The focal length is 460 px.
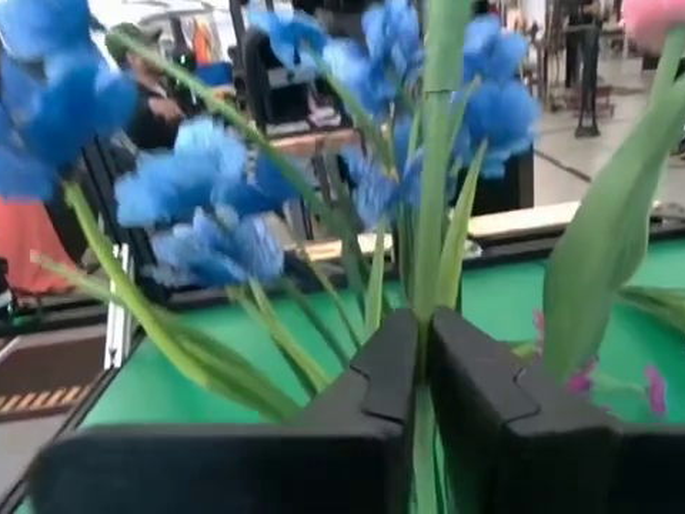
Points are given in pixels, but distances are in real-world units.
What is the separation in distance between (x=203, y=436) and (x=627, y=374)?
0.432 m

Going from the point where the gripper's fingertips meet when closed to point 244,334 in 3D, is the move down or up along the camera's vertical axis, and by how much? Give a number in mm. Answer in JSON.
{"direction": "down", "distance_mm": 73}

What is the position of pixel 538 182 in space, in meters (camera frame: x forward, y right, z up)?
(3.354, 1.467, 0.559)

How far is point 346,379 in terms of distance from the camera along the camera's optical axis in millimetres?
70

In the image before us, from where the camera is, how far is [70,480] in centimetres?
3.6

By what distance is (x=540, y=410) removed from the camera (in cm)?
5.9

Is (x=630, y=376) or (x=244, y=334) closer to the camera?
(x=630, y=376)

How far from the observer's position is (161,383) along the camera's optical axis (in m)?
0.490

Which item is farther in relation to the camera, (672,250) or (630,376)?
(672,250)

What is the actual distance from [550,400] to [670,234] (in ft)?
2.117

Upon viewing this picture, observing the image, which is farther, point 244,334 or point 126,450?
point 244,334

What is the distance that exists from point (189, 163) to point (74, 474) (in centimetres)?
10.5

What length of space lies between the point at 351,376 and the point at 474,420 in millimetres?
20

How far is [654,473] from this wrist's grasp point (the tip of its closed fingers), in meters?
0.076

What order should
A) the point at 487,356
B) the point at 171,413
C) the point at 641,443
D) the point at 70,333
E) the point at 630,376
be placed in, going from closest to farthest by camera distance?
the point at 641,443, the point at 487,356, the point at 630,376, the point at 171,413, the point at 70,333

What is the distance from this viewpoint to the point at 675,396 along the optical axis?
13.59 inches

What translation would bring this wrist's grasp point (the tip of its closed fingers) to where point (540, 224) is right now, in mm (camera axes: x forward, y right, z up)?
(542, 269, 64)

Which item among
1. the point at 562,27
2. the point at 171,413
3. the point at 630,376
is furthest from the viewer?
the point at 562,27

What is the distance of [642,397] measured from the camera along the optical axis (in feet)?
1.144

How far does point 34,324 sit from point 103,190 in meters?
0.234

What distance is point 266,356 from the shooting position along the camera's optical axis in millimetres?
503

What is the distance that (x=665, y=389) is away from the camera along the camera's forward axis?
0.353 meters

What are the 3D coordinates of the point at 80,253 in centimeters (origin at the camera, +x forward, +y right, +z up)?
(337.1, -184.7, 2.6)

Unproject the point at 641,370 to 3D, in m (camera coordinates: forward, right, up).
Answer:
(0.377, 0.255, -0.097)

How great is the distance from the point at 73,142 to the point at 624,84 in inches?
231.69

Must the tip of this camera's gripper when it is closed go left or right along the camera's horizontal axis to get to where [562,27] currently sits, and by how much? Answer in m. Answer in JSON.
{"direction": "right", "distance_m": 2.220}

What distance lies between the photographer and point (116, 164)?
559 mm
